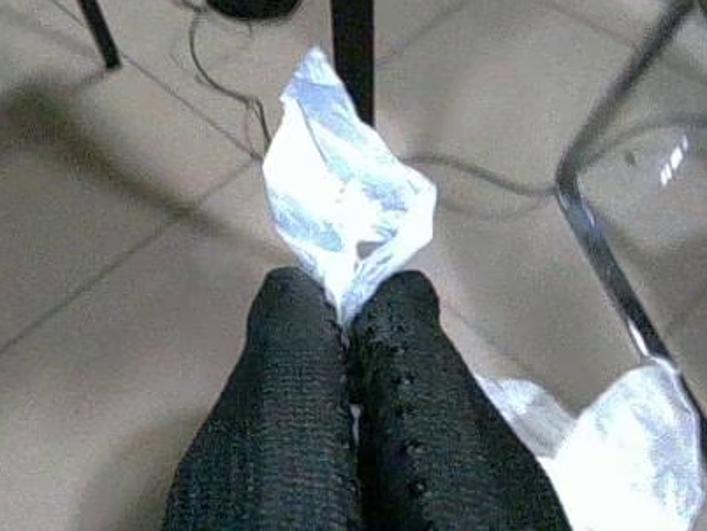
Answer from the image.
Query: Work out which of point (384, 391) and point (120, 178) is closer to the camera.
Result: point (384, 391)
Query: How far is point (565, 315) from where the picture was taken in inches? No need to be exact.
Result: roughly 32 inches
Query: please estimate depth for point (352, 269)
Report lengths in inches. No need to be exact.
Result: roughly 4 inches
Query: How much is the distance from point (120, 178) to point (565, 315) in inches? No need to be exact.
Result: roughly 23 inches
Query: Is point (685, 229) at less than 20 inches from the camera? Return a boolean.
Result: false
Query: Which is the closer of the two, point (577, 317) or point (371, 180)?
Result: point (371, 180)
Query: In the actual world, point (577, 317) is how far from point (384, 391) in inches? No need to be exact.
Result: roughly 31 inches
